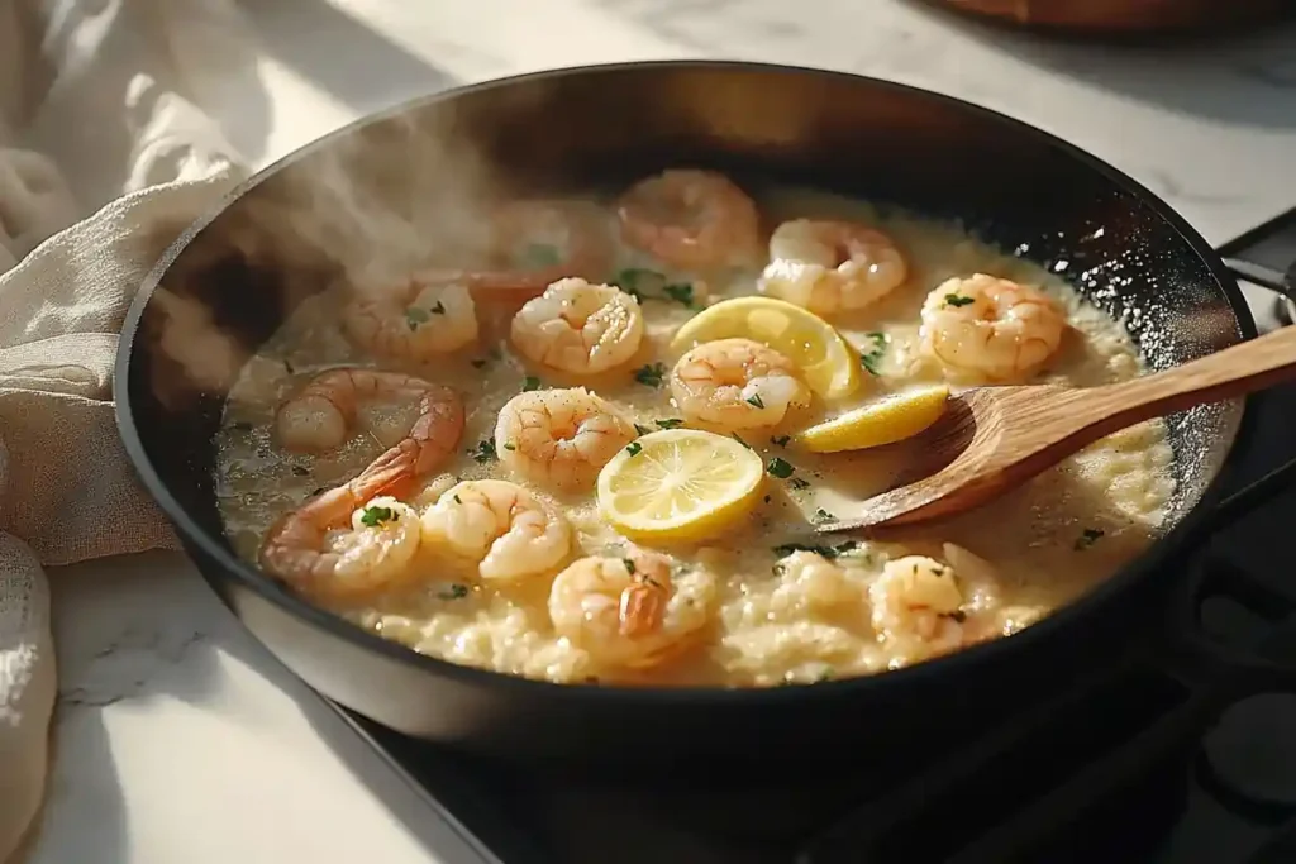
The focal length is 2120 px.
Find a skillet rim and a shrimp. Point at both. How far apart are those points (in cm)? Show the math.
Skillet rim: at (610, 690), depth: about 46.7 cm
Shrimp: at (344, 399), depth: about 62.2 cm
Offset in the image plane: about 10.4 cm
Depth offset = 62.2 - 46.7 = 15.5 cm
Total distance = sqrt(offset in the image plane^2 + depth offset^2) = sqrt(10.4^2 + 15.5^2) = 18.7 cm
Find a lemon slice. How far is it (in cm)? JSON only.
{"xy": [780, 337], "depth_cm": 63.7}
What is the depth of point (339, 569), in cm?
56.2
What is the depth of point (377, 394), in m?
0.63
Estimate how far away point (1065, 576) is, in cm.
57.0
